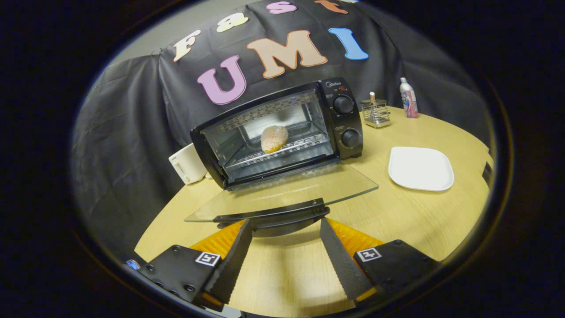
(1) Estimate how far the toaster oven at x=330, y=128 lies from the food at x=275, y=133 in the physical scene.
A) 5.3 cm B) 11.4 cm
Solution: B)
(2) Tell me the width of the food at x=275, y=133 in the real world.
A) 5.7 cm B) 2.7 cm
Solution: A)
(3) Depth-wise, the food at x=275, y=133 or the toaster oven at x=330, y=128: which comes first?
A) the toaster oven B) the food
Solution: A)
